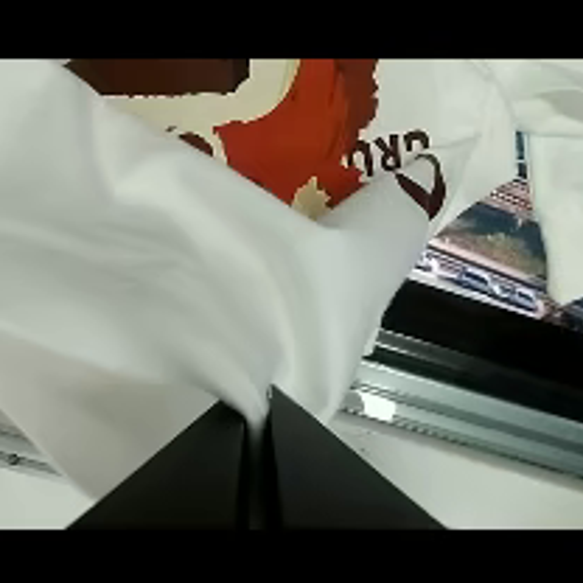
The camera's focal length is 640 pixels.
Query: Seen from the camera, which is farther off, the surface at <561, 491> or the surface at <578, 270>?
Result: The surface at <561, 491> sits farther back.
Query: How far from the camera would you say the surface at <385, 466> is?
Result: The camera is 0.441 m from the surface at <385, 466>.
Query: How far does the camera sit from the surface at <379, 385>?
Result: About 0.421 m.
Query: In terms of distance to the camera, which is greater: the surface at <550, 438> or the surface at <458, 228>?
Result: I'd go with the surface at <550, 438>.
